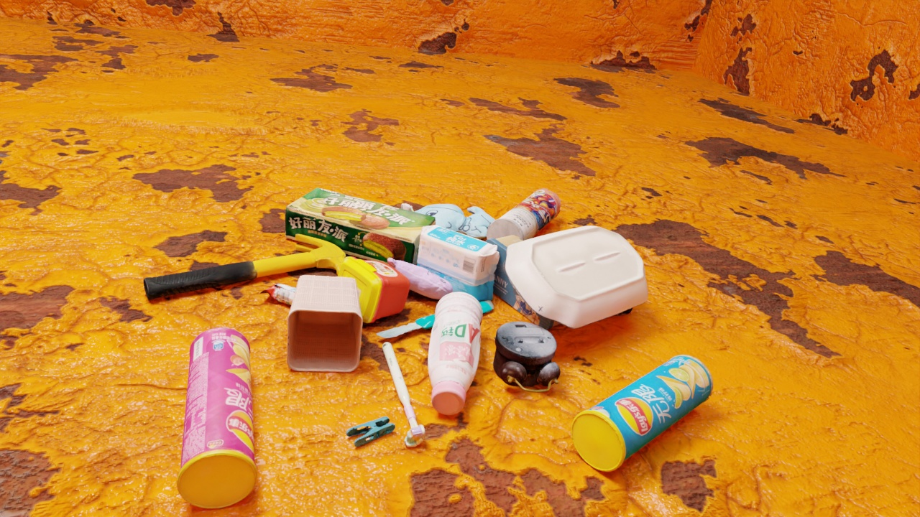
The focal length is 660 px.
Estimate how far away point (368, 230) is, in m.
1.11
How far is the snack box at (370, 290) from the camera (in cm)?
96.2
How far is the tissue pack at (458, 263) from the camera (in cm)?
105.2
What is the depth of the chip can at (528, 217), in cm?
127.0
